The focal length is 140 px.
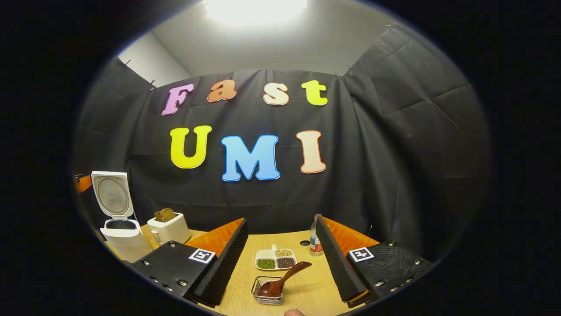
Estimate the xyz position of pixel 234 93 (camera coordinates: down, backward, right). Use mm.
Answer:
(-545, -864, -336)

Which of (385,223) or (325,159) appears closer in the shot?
(385,223)

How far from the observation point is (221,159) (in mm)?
785

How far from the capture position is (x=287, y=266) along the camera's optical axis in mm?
354

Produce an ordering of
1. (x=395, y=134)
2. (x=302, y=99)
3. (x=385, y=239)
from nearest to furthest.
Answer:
1. (x=385, y=239)
2. (x=395, y=134)
3. (x=302, y=99)

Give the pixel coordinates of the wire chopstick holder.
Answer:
(267,293)

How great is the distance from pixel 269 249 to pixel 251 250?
80mm

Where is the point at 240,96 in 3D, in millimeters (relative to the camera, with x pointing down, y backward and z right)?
(-509, -865, -289)

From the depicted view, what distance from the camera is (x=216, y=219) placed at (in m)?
0.723

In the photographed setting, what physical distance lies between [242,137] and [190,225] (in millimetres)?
754

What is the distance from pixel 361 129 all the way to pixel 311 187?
1.780ft

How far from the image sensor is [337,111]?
0.919 meters

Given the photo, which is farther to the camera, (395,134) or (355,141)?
(355,141)

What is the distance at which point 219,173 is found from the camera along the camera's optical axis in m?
0.772

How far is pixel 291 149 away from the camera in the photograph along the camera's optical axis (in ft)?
2.756

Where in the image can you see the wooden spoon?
[283, 277]

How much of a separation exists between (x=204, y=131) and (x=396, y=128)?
115.3 cm

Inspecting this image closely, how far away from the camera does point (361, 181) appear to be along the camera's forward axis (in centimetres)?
74.7

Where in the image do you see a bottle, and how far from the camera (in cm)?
(314, 241), 42.7 cm

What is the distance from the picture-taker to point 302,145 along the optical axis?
853 mm
